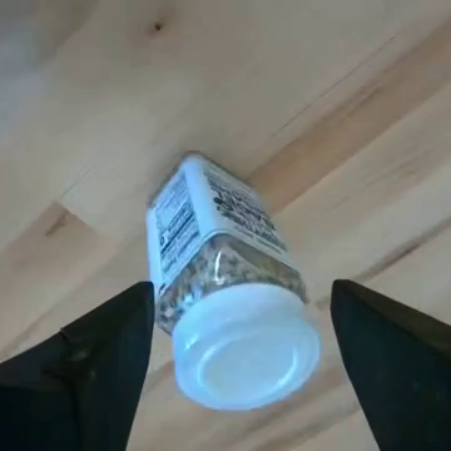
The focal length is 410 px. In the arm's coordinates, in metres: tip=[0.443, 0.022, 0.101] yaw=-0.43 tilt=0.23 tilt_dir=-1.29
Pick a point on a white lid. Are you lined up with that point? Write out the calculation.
White lid: at (246, 342)
Spot straight below the gripper: (226, 260)
Error right in the image: about 0.002 m
Error up in the image: about -0.013 m
Image right, in the arm's axes = (cos(yaw), sin(yaw)) = (cos(-0.43), sin(-0.43)) = (0.909, -0.417)
Image up, in the arm's axes = (-sin(yaw), cos(yaw)) = (0.417, 0.909)
Move = error right * image right + error up * image up = 0.002 * (0.909, -0.417) + (-0.013) * (0.417, 0.909) = (-0.004, -0.013) m
New position = tip + move = (0.443, 0.022) + (-0.004, -0.013) = (0.439, 0.009) m
Length of the move = sqrt((-0.004)^2 + (-0.013)^2) = 0.014 m
Lined up (within 0.02 m)? 0.014 < 0.02, so yes
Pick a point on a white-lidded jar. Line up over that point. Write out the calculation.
White-lidded jar: at (223, 273)
Spot straight below the gripper: (226, 260)
Error right in the image: about -0.001 m
Error up in the image: about -0.003 m
Image right, in the arm's axes = (cos(yaw), sin(yaw)) = (cos(-0.43), sin(-0.43)) = (0.909, -0.417)
Image up, in the arm's axes = (-sin(yaw), cos(yaw)) = (0.417, 0.909)
Move = error right * image right + error up * image up = -0.001 * (0.909, -0.417) + (-0.003) * (0.417, 0.909) = (-0.002, -0.002) m
New position = tip + move = (0.443, 0.022) + (-0.002, -0.002) = (0.441, 0.020) m
Length of the move = sqrt((-0.002)^2 + (-0.002)^2) = 0.003 m
Lined up before the move (within 0.02 m)? 0.003 < 0.02, so yes
